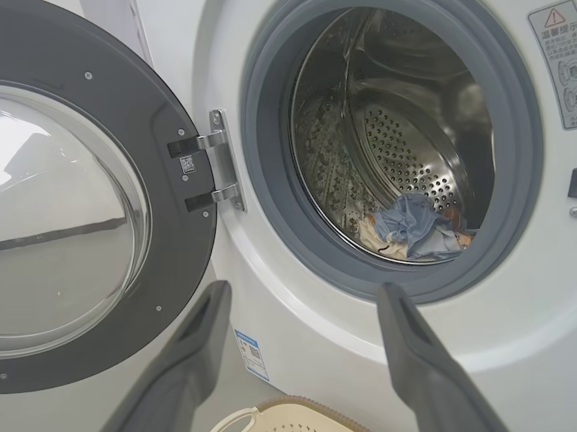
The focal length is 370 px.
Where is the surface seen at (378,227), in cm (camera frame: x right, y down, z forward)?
(12.8, 1.7, 53.5)

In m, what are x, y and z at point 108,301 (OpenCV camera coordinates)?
(-0.236, 0.112, 0.472)

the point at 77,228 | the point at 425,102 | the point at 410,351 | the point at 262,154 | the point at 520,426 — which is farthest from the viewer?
the point at 425,102

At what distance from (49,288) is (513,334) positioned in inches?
19.81

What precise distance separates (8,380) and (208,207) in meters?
0.338

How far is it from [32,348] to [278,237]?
0.343m

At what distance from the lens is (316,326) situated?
0.509 meters

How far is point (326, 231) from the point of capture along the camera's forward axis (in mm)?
539

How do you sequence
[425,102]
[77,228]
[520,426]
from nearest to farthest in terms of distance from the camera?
[520,426], [77,228], [425,102]

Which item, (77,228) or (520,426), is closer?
(520,426)

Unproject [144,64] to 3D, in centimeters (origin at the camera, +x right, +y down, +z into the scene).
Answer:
(-16.4, -17.1, 44.3)

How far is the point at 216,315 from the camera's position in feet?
0.295

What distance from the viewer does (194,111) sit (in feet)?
1.652

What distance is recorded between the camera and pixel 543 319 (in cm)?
30.3

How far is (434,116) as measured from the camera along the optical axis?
0.667 meters

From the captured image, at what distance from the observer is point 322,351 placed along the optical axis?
515mm

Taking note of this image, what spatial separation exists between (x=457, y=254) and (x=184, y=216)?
1.157 feet

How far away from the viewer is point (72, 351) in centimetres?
46.7

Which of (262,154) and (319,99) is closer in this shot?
(262,154)

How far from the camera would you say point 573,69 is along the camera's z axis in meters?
0.243

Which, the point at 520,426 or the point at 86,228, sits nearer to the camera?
the point at 520,426

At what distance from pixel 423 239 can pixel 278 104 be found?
259mm

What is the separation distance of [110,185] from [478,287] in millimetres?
401
